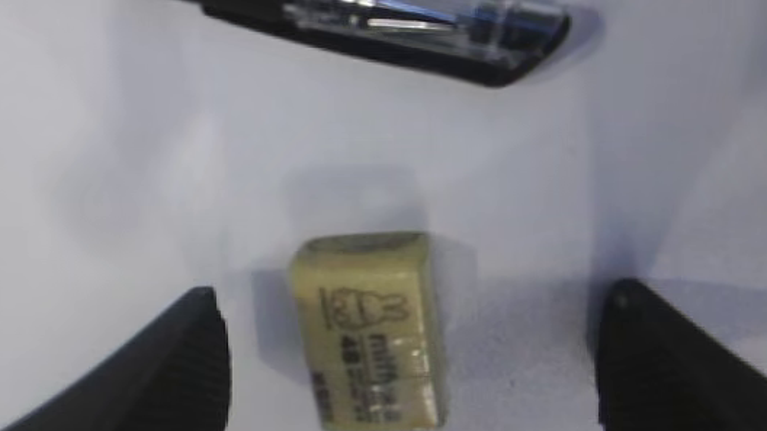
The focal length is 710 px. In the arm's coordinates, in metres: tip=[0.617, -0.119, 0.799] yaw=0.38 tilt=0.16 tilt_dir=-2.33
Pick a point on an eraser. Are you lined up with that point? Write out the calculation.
Eraser: at (372, 330)
Where the gripper would land: (409, 303)
Gap right in the image ≈ -0.004 m
Gap up in the image ≈ 0.003 m
Image right, in the arm's axes = (cos(yaw), sin(yaw)) = (cos(0.38), sin(0.38)) = (0.929, 0.371)
Image up, in the arm's axes = (-sin(yaw), cos(yaw)) = (-0.371, 0.929)
Move = gap right × image right + gap up × image up = -0.004 × (0.929, 0.371) + 0.003 × (-0.371, 0.929) = (-0.005, 0.001) m
Target = tip + move = (0.617, -0.119) + (-0.005, 0.001) = (0.612, -0.118) m
Distance to move = √((-0.005)² + 0.001²) = 0.005 m
Lined up (within 0.02 m)? 0.005 < 0.02, so yes
